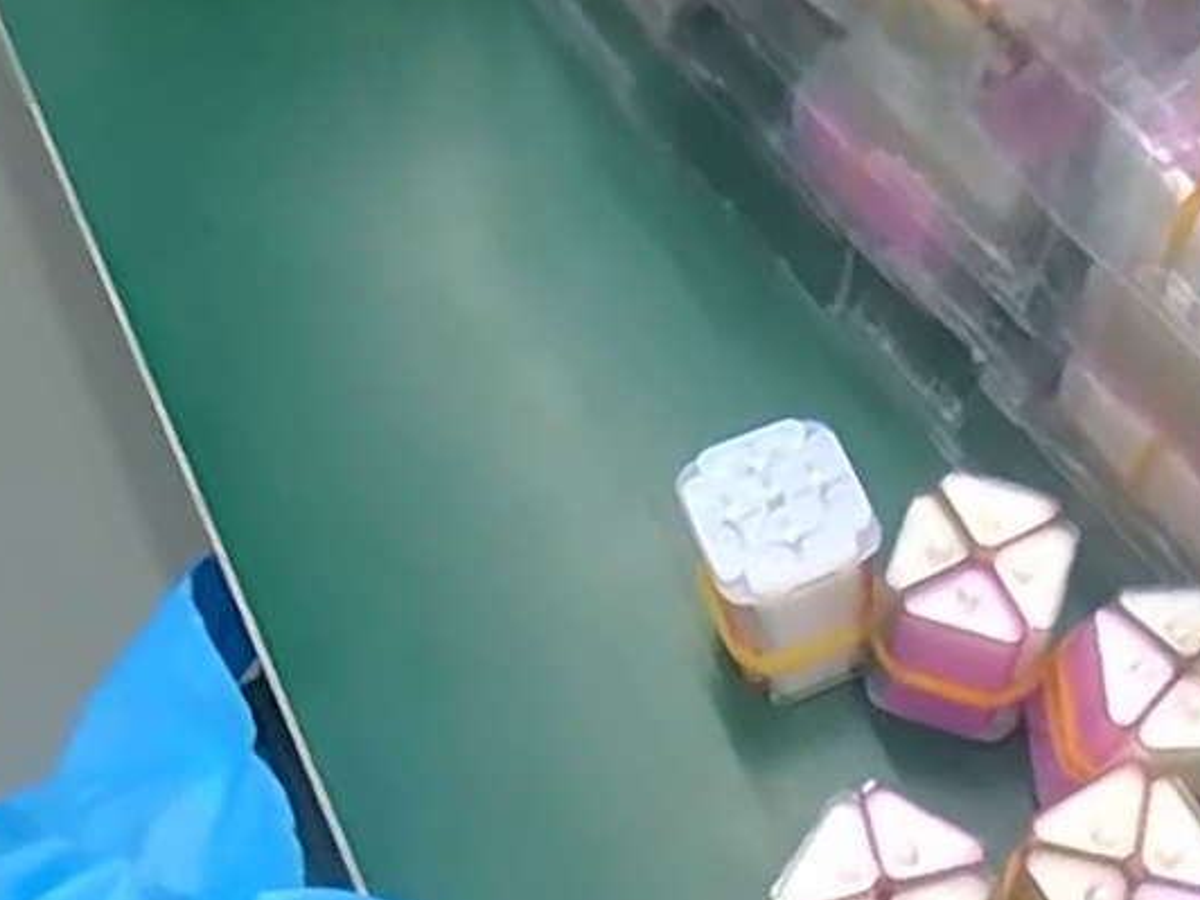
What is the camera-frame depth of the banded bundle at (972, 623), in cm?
31.5
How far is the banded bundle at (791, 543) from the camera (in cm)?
32.3
